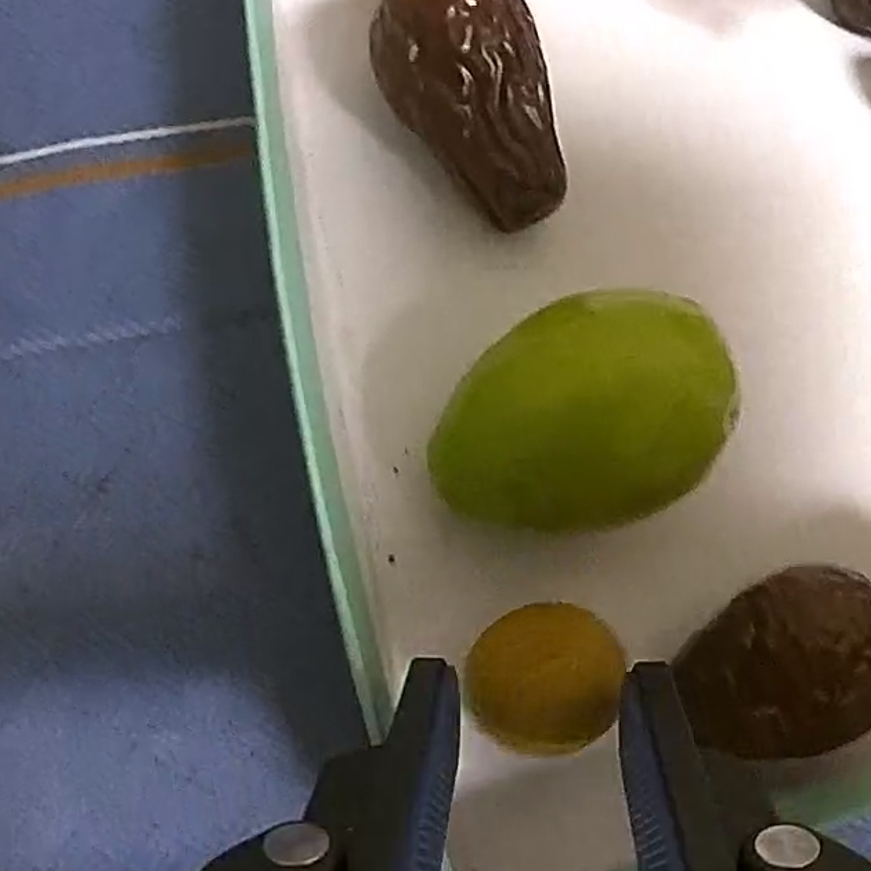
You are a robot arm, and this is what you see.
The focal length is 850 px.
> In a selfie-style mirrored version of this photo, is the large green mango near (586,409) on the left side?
yes
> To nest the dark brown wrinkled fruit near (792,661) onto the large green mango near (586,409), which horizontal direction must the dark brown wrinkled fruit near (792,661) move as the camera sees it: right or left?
left
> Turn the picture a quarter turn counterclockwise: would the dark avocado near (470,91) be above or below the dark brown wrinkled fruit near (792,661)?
below
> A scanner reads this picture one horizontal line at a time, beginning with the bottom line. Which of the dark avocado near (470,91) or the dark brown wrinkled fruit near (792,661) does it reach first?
the dark brown wrinkled fruit
